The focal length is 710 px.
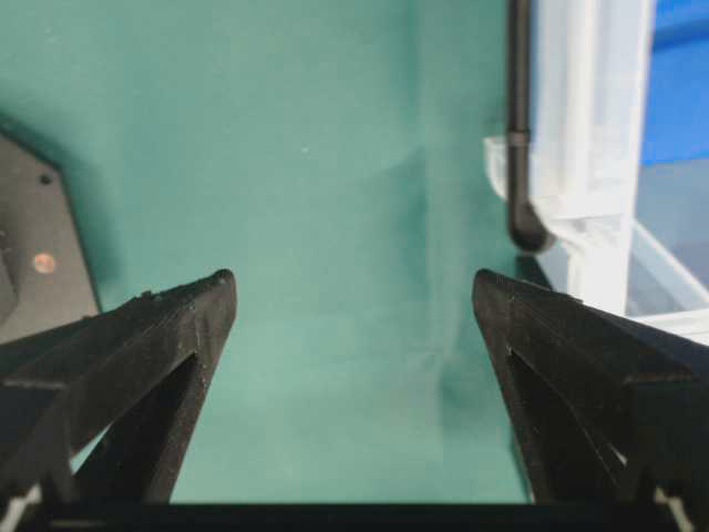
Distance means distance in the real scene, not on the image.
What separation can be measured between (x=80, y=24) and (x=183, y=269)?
0.443ft

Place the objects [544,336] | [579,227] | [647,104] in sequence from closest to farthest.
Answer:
1. [544,336]
2. [579,227]
3. [647,104]

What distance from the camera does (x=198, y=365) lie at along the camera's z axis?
0.474 feet

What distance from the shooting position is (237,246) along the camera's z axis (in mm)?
386

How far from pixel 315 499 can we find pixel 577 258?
304 mm

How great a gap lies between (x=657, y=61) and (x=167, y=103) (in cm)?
23.5

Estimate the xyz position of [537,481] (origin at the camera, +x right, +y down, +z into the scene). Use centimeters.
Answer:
(3.4, 3.9, 12.4)

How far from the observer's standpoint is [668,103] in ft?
1.094

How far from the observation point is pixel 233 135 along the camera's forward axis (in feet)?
1.178

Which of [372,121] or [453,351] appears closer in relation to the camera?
[372,121]

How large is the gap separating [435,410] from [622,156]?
0.874ft

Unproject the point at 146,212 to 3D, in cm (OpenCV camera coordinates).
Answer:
(-10.5, -2.6, 37.5)

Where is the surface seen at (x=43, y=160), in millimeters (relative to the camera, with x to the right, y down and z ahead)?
(-150, -50, 352)

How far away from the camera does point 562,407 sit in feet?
0.432

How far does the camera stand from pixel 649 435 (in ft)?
0.288

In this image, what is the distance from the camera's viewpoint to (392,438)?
44.9 centimetres

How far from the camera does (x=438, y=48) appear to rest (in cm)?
34.5

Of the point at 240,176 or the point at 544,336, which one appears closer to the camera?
the point at 544,336

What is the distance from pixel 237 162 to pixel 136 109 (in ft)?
0.183

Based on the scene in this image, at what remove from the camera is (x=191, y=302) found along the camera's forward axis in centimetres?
13.7

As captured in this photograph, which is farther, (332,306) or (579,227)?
(332,306)

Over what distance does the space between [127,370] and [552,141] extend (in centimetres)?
15.3

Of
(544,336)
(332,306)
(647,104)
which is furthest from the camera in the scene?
(332,306)
